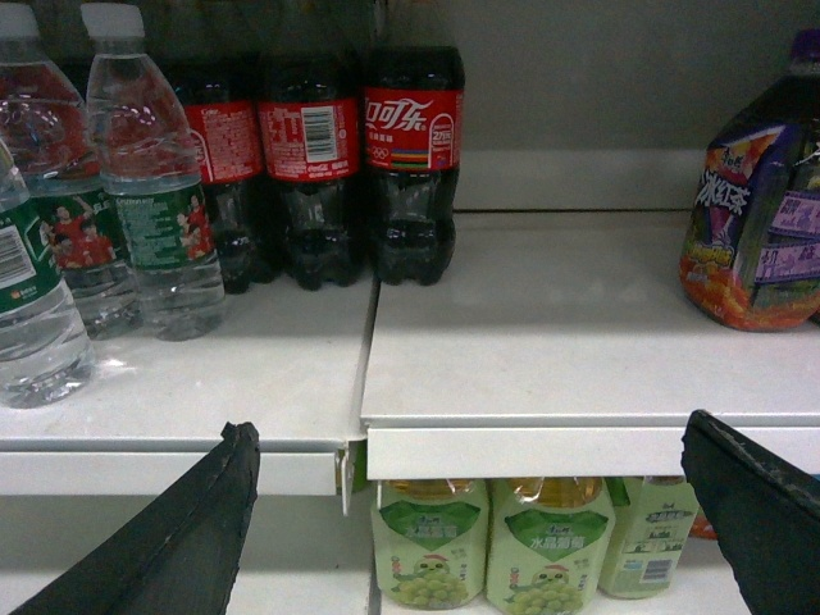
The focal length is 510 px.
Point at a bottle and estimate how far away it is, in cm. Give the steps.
Location: (146, 153)
Opposite edges: (103, 179), (195, 157)
Span in pixels = sqrt((195 - 103)^2 + (179 - 157)^2) = 95 px
Real span: about 5.8 cm
Distance = focal length * real span / span in pixels = 510 * 5.8 / 95 = 31.1 cm
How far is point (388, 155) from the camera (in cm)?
39.1
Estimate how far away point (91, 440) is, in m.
0.300
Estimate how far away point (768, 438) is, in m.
0.300
